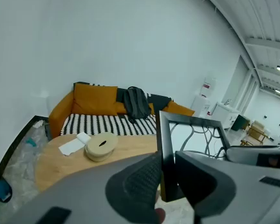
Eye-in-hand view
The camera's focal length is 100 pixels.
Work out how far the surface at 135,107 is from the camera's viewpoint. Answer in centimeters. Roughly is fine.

129 cm

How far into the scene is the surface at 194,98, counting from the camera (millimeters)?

1896 mm

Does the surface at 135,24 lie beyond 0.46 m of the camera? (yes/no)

Yes

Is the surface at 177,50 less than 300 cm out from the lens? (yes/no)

Yes

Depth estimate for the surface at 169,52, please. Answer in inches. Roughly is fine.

52 in

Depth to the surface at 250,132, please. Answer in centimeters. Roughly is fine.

254 cm

